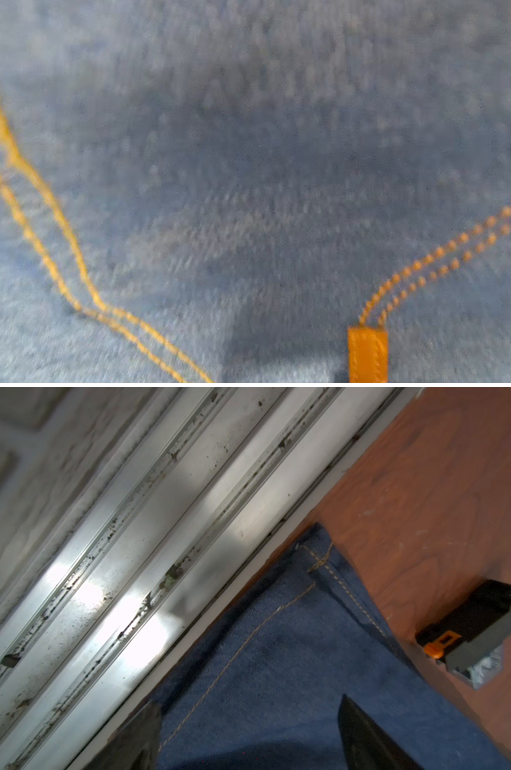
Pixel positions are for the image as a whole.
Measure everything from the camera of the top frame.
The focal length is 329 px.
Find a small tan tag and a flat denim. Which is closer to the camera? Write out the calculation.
Small tan tag: at (367, 370), depth ≈ 9.2 cm
Flat denim: at (286, 138), depth ≈ 7.0 cm
Comparison: 7.0 < 9.2
Closer: flat denim
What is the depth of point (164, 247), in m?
0.084
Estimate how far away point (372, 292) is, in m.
0.086
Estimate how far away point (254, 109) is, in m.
0.068
